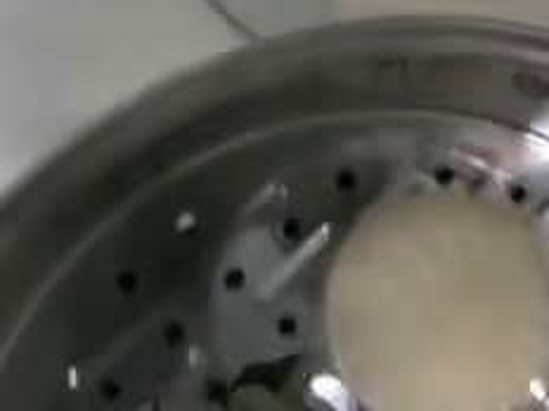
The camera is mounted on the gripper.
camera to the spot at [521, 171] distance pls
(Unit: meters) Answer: Approximately 0.260 m.
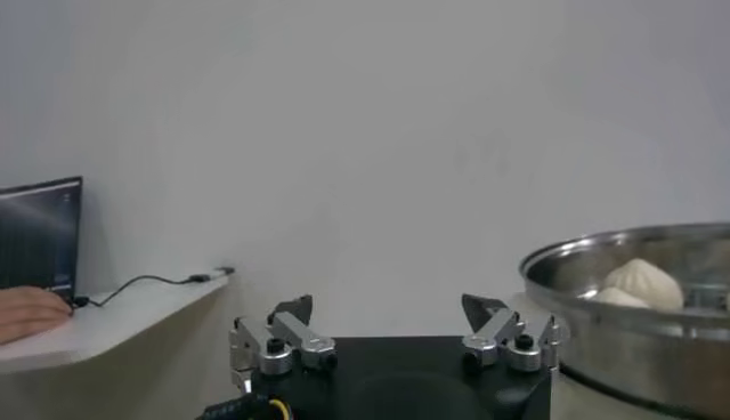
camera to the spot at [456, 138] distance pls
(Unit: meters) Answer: Approximately 0.667 m.
